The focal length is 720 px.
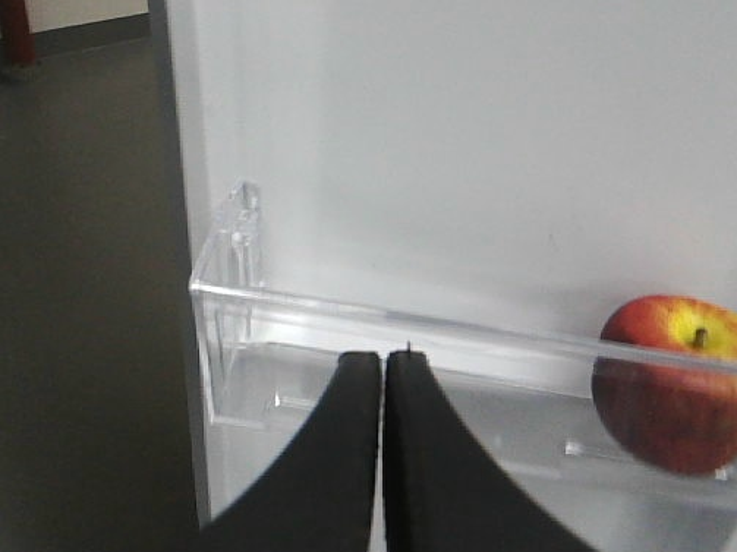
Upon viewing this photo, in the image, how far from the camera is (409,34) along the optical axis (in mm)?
293

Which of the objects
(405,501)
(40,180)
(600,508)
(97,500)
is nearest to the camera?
(405,501)

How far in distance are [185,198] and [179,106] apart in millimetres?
46

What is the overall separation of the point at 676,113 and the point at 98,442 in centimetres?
160.2

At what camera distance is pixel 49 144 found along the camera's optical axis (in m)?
2.67

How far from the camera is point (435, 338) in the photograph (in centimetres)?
37.7

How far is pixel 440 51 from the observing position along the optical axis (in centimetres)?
29.6

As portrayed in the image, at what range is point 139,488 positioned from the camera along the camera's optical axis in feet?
5.17

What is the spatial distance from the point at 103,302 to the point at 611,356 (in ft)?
6.25

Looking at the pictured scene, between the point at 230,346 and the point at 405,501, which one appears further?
the point at 230,346

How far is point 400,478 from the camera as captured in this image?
0.09m

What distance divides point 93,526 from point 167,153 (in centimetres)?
136.8

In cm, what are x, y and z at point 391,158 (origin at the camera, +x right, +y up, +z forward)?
(1.1, 5.4, 33.1)

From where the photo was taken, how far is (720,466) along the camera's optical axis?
1.028 ft

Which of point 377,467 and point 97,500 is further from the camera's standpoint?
point 97,500

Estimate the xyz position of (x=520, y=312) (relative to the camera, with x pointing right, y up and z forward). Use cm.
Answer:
(7.8, -1.9, 37.2)

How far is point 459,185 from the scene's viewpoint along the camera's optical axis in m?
0.34

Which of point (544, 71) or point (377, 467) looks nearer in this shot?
point (377, 467)

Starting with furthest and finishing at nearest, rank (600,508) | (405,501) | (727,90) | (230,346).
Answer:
(600,508)
(230,346)
(727,90)
(405,501)

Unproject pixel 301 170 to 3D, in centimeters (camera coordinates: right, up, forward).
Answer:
(-3.2, 5.0, 34.1)

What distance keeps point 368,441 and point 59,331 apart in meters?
2.00

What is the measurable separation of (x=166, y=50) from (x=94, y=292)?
1894 millimetres

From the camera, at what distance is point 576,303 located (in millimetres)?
365
